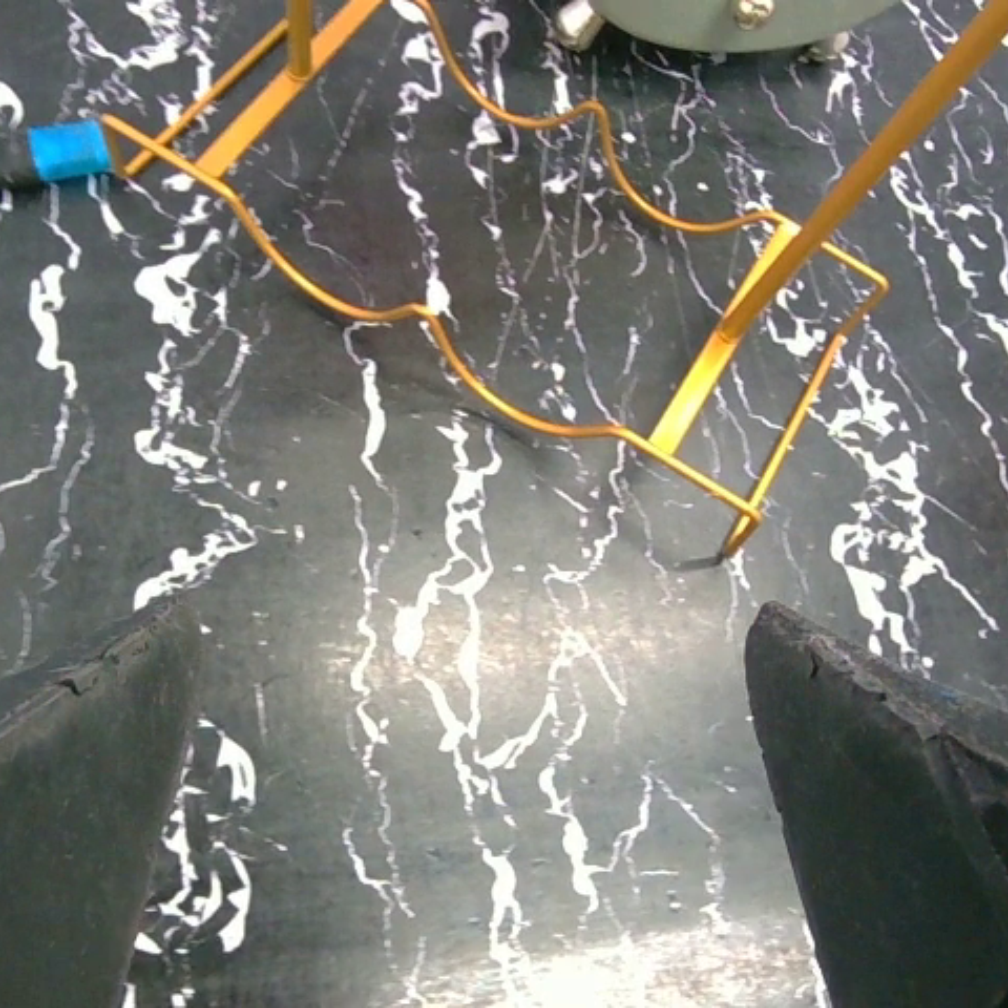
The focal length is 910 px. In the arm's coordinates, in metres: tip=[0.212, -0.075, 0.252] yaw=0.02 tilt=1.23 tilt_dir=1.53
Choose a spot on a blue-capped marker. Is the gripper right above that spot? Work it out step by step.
Blue-capped marker: pixel (28, 158)
Where the gripper would land: (376, 751)
Error right in the image: about -0.172 m
Error up in the image: about 0.260 m
Image right, in the arm's axes = (cos(yaw), sin(yaw)) = (cos(0.02), sin(0.02)) = (1.000, 0.020)
Image up, in the arm's axes = (-sin(yaw), cos(yaw)) = (-0.020, 1.000)
Move = error right * image right + error up * image up = -0.172 * (1.000, 0.020) + 0.260 * (-0.020, 1.000) = (-0.177, 0.257) m
New position = tip + move = (0.212, -0.075) + (-0.177, 0.257) = (0.035, 0.182) m
Length of the move = sqrt((-0.177)^2 + 0.257^2) = 0.312 m
Lined up (within 0.02 m)? 0.312 >= 0.02, so no
